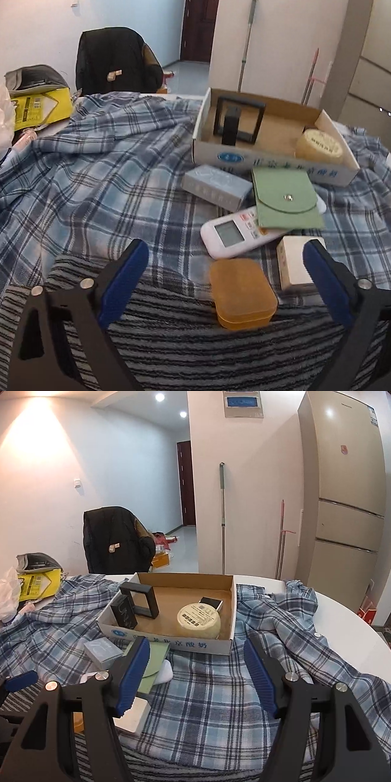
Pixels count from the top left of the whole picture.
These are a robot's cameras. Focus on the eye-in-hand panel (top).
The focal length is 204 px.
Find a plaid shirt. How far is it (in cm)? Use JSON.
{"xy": [77, 175], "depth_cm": 21.9}
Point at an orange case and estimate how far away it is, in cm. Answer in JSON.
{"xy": [243, 292], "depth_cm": 12.8}
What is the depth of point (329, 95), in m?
1.26
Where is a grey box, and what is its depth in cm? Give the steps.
Location: (216, 186)
Endpoints: (186, 172), (245, 199)
Size in the image = sqrt((245 - 186)^2 + (199 - 172)^2) = 65 px
Physical size: about 6.7 cm
Depth = focal length * physical size / size in the image = 204 * 6.7 / 65 = 21.0 cm
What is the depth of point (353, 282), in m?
0.06
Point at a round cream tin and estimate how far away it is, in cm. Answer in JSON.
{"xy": [320, 146], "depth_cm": 25.6}
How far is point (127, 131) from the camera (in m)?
0.29
